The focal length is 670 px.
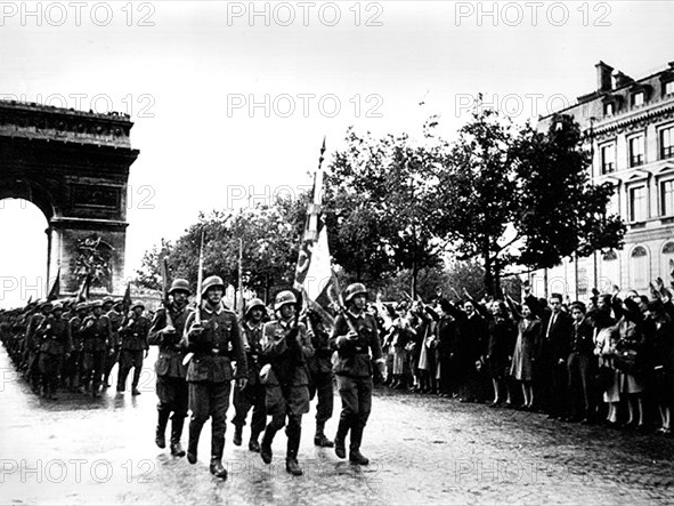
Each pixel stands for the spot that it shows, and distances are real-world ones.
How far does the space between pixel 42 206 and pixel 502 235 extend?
80.0 feet

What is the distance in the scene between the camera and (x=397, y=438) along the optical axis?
927cm

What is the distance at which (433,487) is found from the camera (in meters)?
6.64

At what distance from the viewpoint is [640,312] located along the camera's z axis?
390 inches

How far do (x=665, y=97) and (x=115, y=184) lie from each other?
106 ft

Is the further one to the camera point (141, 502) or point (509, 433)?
point (509, 433)

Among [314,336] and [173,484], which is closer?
[173,484]

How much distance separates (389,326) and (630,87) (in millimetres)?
35916

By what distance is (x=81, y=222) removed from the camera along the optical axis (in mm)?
33189

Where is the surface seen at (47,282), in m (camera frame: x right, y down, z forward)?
(-15.42, 1.58, 35.85)

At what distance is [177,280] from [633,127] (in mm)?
40889

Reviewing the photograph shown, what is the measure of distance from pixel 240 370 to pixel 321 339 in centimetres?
172

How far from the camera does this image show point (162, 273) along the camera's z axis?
7.51 meters

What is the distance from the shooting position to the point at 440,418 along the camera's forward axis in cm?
1102

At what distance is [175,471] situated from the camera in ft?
23.6

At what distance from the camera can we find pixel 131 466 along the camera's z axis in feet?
24.1

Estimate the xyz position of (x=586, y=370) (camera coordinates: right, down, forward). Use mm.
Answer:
(3978, 1871, 10701)

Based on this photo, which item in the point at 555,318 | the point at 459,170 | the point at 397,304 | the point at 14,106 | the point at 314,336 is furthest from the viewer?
the point at 14,106

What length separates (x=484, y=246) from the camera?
22534 mm

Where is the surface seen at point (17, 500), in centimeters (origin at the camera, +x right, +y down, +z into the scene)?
(-284, 220, 599)

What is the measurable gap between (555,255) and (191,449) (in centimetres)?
1750

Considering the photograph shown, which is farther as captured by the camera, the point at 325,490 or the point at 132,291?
the point at 132,291

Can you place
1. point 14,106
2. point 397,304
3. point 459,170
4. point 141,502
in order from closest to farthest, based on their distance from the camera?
point 141,502 → point 397,304 → point 459,170 → point 14,106
